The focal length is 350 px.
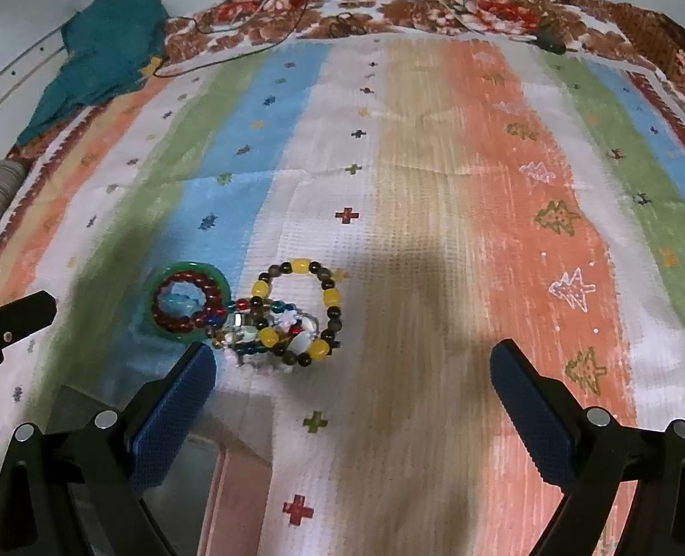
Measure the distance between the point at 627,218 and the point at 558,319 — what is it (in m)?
0.159

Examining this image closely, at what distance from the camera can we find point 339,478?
182 millimetres

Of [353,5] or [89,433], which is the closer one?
[89,433]

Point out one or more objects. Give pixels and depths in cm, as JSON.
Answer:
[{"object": "pinkish side wall", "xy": [241, 521], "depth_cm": 14.9}]

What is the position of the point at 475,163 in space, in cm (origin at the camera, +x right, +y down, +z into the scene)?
(13.1, -11.3, 31.1)

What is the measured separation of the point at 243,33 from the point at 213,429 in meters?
0.803

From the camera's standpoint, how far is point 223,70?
53.6 cm

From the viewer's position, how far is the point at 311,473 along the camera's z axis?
0.608 ft

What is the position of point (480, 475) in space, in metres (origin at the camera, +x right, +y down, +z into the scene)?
(0.081, 0.121, 0.172)

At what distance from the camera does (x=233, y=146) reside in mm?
388

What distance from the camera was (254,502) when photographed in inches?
6.46

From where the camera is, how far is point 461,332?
229mm

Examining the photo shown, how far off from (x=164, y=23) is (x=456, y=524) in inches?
47.82

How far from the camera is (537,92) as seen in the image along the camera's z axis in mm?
383

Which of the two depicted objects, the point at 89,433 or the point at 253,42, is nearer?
the point at 89,433

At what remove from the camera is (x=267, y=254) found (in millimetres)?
287

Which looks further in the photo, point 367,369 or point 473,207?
point 473,207

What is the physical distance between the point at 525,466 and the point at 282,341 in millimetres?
184
